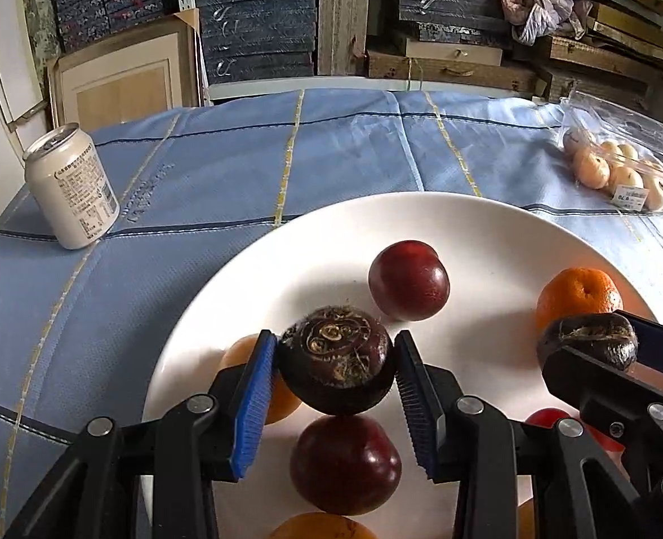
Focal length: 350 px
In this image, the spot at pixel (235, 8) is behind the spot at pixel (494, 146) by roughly 54.0 cm.
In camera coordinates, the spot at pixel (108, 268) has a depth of 21.6 cm.
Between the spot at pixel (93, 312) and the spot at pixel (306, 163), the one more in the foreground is the spot at pixel (93, 312).
